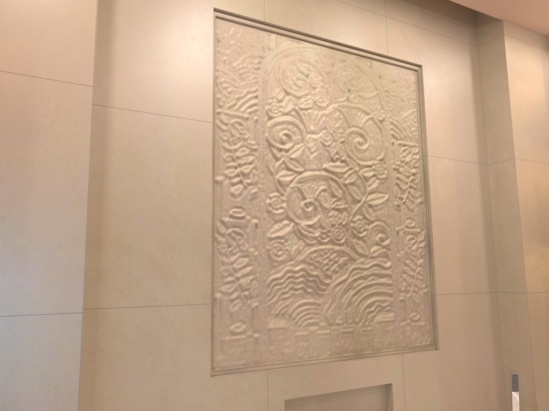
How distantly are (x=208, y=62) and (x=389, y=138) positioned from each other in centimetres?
90

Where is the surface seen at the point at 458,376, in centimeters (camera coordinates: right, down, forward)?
(82, 77, 212)

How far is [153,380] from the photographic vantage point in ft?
4.88

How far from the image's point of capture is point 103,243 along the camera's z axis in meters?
1.47

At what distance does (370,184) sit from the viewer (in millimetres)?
2061

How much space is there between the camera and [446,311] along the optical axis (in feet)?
7.03

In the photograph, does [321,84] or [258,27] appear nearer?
[258,27]

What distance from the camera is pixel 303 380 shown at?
1.74m

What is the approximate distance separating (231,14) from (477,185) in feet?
4.71

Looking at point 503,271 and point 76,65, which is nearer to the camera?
point 76,65

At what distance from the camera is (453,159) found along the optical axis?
2.30m

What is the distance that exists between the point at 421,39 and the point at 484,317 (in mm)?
1372

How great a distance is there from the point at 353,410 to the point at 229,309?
2.23ft

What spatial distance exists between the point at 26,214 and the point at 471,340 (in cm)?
192

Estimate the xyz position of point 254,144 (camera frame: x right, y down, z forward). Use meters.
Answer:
(-0.08, -0.23, 1.81)

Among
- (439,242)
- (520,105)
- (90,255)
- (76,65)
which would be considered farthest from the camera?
(520,105)

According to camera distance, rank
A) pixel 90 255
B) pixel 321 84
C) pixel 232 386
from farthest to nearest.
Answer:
pixel 321 84 > pixel 232 386 > pixel 90 255

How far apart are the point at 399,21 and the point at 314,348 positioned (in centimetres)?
155

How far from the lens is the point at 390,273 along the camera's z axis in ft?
6.72

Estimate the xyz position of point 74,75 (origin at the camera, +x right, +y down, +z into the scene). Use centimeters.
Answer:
(-57, -37, 135)

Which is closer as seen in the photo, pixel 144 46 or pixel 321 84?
pixel 144 46

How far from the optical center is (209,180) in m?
1.67

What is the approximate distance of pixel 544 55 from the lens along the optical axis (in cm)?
254
